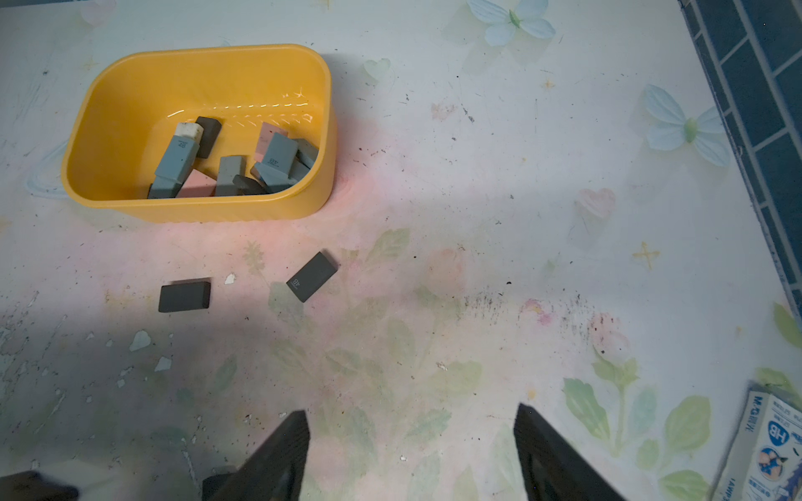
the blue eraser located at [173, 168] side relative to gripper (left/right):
left
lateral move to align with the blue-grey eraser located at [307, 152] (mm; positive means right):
-106
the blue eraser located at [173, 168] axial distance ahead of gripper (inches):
9.3
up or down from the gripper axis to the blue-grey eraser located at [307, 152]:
up
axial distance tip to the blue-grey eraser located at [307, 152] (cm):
25.4
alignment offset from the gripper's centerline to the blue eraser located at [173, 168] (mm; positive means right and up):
(-242, 36)
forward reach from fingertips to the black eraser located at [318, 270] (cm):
18.5
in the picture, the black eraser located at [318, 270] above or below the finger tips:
above
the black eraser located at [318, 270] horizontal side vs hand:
left
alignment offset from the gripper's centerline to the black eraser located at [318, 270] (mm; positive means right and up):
(-87, -48)
